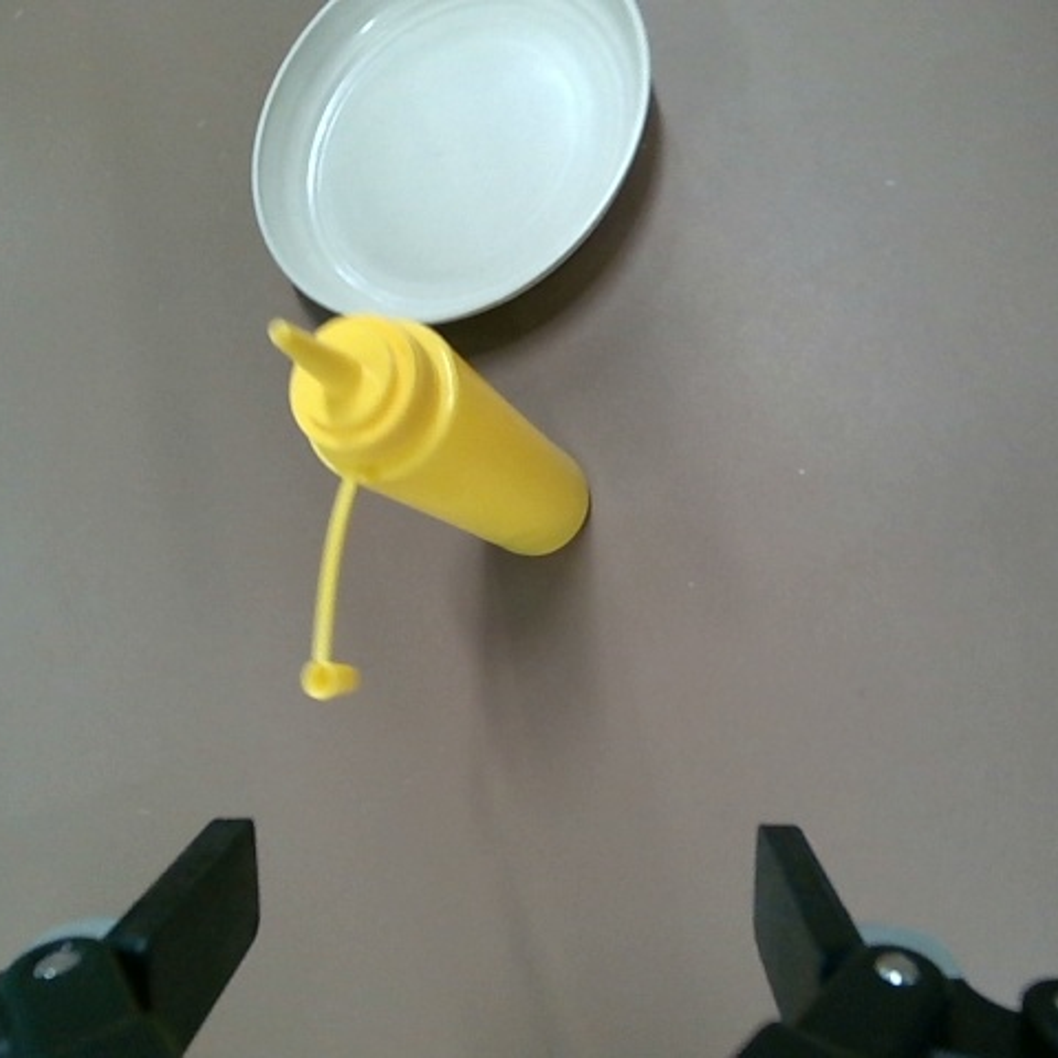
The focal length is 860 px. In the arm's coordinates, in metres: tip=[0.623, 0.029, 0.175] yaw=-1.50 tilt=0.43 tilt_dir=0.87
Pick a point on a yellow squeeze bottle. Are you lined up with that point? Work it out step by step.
Yellow squeeze bottle: at (395, 413)
Spot straight below the gripper: (679, 762)
Error right in the picture ≈ -0.042 m
Error up in the picture ≈ 0.099 m
Picture right, in the arm's axes = (cos(yaw), sin(yaw)) = (cos(-1.50), sin(-1.50)) = (0.071, -0.997)
Picture up, in the arm's axes = (-sin(yaw), cos(yaw)) = (0.997, 0.071)
Move = error right × picture right + error up × picture up = -0.042 × (0.071, -0.997) + 0.099 × (0.997, 0.071) = (0.096, 0.049) m
Goal = tip + move = (0.623, 0.029) + (0.096, 0.049) = (0.719, 0.078) m
Distance to move = √(0.096² + 0.049²) = 0.108 m
Lined up (within 0.02 m)? 0.108 ≥ 0.02, so no
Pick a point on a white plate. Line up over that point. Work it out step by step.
White plate: at (448, 142)
Spot straight below the gripper: (679, 762)
Error right in the picture ≈ -0.099 m
Error up in the picture ≈ 0.286 m
Picture right, in the arm's axes = (cos(yaw), sin(yaw)) = (cos(-1.50), sin(-1.50)) = (0.071, -0.997)
Picture up, in the arm's axes = (-sin(yaw), cos(yaw)) = (0.997, 0.071)
Move = error right × picture right + error up × picture up = -0.099 × (0.071, -0.997) + 0.286 × (0.997, 0.071) = (0.278, 0.119) m
Goal = tip + move = (0.623, 0.029) + (0.278, 0.119) = (0.901, 0.148) m
Distance to move = √(0.278² + 0.119²) = 0.302 m
Lined up already (within 0.02 m)? 0.302 ≥ 0.02, so no
